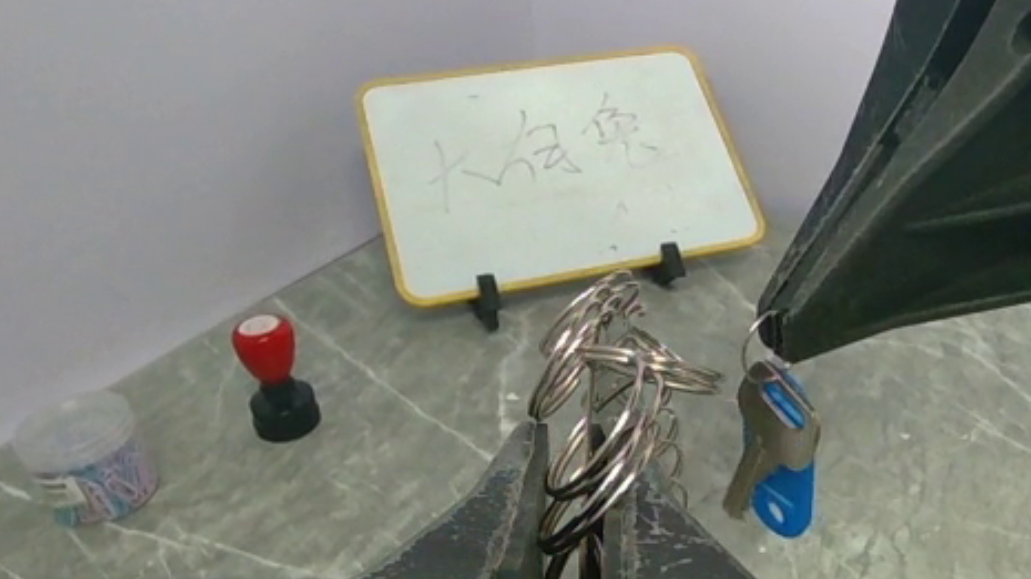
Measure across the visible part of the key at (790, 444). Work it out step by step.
True size ≈ 1.6 cm
Opposite edges: (747, 439), (815, 448)
Apparent size = √((815 - 747)² + (448 - 439)²) = 69 px
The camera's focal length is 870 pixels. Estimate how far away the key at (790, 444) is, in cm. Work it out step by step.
Depth = focal length · true size / apparent size = 870 · 1.6 / 69 = 20.2 cm
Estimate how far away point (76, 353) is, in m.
0.61
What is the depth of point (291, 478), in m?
0.52
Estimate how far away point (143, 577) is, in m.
0.45
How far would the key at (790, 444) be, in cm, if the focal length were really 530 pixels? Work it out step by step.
Depth = focal length · true size / apparent size = 530 · 1.6 / 69 = 12.3 cm
